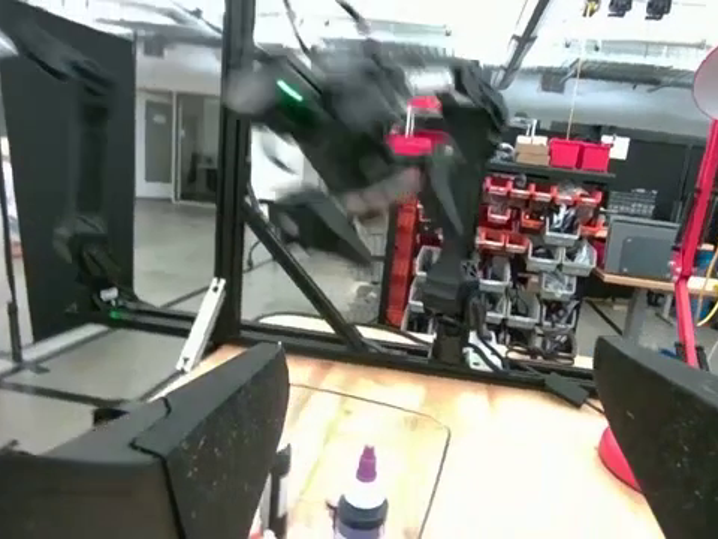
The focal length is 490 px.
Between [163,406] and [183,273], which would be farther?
[183,273]

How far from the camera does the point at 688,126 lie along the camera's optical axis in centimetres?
413.1

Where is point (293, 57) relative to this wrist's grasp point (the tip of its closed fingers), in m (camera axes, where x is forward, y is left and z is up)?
(0.311, 0.075, 0.201)

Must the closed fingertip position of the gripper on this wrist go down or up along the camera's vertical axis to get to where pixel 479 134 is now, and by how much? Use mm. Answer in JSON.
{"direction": "up", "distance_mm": 205}

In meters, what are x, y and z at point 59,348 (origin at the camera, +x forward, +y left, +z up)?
(2.890, 1.718, -0.453)

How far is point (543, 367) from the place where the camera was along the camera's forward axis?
0.73m

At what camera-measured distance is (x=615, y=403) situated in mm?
92

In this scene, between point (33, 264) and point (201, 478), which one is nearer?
point (201, 478)

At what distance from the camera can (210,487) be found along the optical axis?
0.233 feet

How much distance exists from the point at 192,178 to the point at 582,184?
380.5cm

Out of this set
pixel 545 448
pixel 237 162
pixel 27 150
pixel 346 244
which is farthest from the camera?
pixel 27 150

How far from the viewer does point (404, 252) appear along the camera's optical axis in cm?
262.7

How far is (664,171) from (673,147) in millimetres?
210

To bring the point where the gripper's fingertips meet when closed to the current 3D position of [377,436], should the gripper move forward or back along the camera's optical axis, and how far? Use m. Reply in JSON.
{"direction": "forward", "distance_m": 0.441}

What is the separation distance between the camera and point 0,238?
2.46 m

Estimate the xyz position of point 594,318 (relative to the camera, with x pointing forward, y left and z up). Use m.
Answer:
(3.422, -1.752, -0.361)

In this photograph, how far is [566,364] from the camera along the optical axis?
77.7 centimetres

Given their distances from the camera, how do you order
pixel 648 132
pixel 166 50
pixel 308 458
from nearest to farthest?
pixel 308 458 → pixel 648 132 → pixel 166 50

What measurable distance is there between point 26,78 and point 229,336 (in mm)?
2540

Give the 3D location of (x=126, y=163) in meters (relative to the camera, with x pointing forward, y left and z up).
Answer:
(3.077, 1.425, 0.650)

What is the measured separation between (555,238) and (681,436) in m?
2.15

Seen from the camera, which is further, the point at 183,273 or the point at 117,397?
the point at 183,273

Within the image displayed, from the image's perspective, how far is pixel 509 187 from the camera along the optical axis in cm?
214.1

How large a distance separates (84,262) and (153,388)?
0.29 metres

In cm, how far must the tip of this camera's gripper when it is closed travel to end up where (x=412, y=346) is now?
68.8

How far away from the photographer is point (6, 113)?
2473mm

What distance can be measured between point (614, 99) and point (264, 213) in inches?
182.96
